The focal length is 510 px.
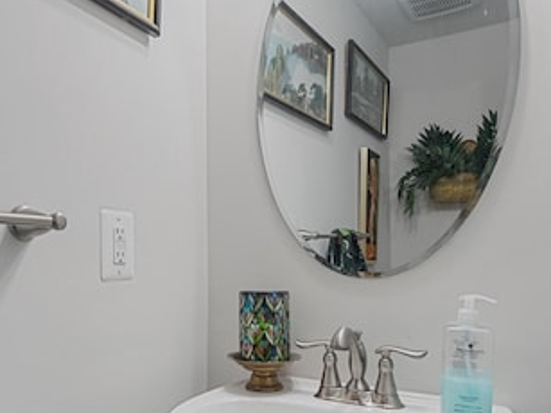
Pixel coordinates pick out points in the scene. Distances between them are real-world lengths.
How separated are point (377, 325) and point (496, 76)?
53cm

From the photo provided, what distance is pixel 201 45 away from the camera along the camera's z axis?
1.29 metres

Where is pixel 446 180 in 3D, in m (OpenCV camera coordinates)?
(0.33, -0.05, 1.07)

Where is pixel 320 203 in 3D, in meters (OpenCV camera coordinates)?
(0.09, 0.00, 1.17)

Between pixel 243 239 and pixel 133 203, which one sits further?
pixel 243 239

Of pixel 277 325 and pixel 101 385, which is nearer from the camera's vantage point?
pixel 101 385

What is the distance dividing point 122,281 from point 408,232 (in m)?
0.58

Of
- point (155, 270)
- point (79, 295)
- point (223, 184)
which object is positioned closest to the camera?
point (79, 295)

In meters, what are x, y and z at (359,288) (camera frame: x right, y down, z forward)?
(0.17, 0.18, 1.11)

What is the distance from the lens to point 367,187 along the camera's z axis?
3.71 ft

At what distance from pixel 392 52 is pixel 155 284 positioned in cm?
69

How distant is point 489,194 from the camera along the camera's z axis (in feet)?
3.41

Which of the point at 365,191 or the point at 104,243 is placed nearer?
the point at 104,243

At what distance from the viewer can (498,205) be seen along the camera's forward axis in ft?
3.39

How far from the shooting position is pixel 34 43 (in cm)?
82

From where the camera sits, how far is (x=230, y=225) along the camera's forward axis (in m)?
1.25

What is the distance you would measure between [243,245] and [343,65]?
46cm

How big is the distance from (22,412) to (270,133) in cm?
79

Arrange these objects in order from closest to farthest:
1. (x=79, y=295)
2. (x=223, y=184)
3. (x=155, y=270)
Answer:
(x=79, y=295), (x=155, y=270), (x=223, y=184)

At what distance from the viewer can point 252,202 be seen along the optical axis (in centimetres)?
123

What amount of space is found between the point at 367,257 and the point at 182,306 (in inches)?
16.7

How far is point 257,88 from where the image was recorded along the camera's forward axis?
1.24 metres

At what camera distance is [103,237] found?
930 millimetres
